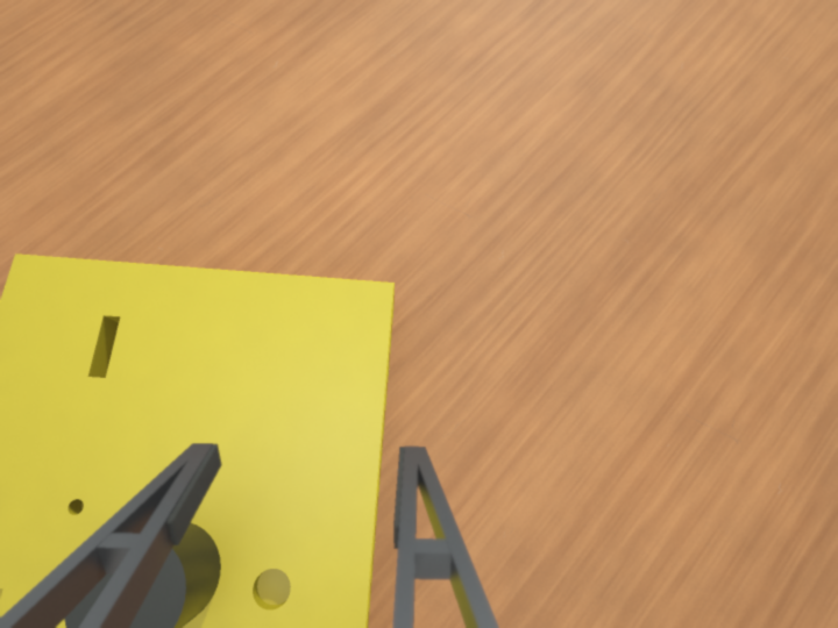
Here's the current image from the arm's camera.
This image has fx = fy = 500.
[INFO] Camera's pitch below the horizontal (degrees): 73 deg
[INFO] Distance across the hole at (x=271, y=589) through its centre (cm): 1.3 centimetres
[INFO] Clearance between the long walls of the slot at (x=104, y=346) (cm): 0.7 centimetres
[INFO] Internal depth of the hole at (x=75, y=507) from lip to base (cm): 0.8 centimetres
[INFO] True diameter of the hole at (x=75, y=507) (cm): 0.5 centimetres
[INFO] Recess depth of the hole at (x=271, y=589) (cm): 0.6 centimetres
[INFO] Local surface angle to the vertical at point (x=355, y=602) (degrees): 90 deg
